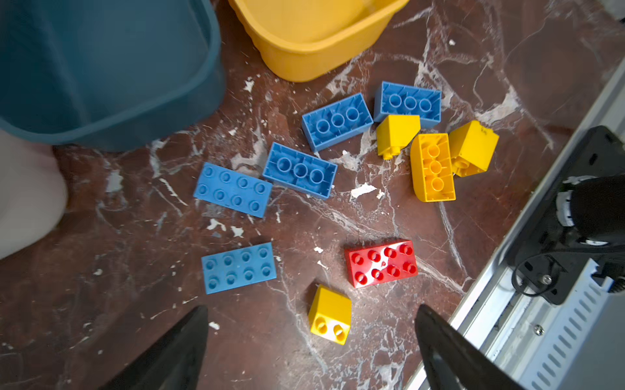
distance from the dark teal-blue rounded plastic tub @ (111, 69) to the red lego @ (385, 263) (millimeters)?
=> About 317 mm apart.
How long do you think the red lego @ (385, 263) is (millimeters)?
=> Somewhere around 66 mm.
